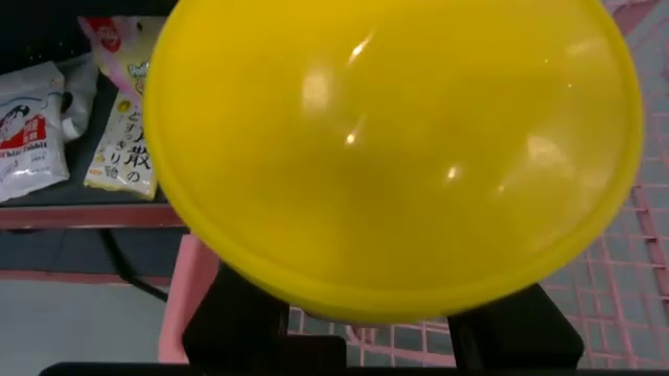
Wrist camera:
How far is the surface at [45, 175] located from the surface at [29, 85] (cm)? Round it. The 3D distance between the surface at [45, 175] and the surface at [29, 85] comes to 17 cm.
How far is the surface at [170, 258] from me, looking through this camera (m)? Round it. The distance between the lens and the surface at [170, 258] is 0.95 m.
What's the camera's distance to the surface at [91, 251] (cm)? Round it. The surface at [91, 251] lies at roughly 100 cm from the camera.
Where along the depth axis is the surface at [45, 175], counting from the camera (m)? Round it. From the lens, the surface at [45, 175] is about 0.55 m away.
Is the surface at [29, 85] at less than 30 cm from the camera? No.
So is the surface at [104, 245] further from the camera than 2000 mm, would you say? No.
